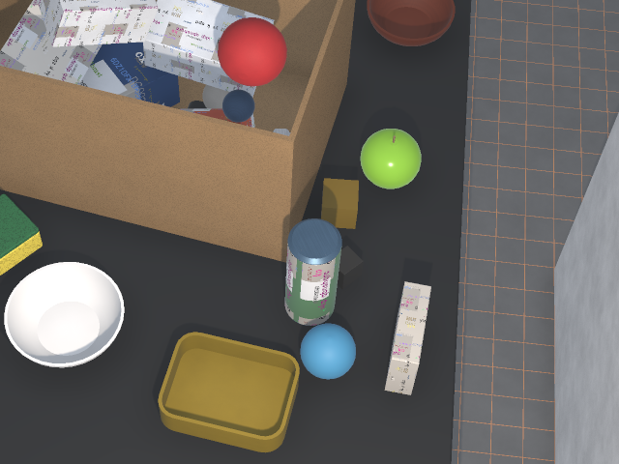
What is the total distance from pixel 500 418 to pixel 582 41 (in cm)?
84.9

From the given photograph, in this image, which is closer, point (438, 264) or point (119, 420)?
point (119, 420)

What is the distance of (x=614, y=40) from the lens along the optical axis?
8.059 ft

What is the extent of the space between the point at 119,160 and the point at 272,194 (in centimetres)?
16.3

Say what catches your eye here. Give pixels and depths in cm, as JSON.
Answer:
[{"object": "box", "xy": [408, 338], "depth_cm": 121.1}, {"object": "tray", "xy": [229, 391], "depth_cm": 124.9}]

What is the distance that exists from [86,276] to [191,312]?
0.379ft

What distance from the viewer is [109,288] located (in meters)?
1.279

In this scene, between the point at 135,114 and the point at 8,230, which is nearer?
the point at 135,114

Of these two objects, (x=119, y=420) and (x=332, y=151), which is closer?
(x=119, y=420)

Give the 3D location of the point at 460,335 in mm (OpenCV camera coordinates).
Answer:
(257, 176, 2085)

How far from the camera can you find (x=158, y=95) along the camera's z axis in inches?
55.42

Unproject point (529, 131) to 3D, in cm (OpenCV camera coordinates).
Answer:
(41.6, -18.9, 232.4)

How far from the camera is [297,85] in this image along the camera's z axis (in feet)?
4.810

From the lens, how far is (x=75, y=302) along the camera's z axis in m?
1.296

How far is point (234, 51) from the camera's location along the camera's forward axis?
4.056ft

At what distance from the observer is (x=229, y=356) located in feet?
4.169

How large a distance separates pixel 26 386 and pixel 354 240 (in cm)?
38.3

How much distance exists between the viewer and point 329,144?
142.5 cm
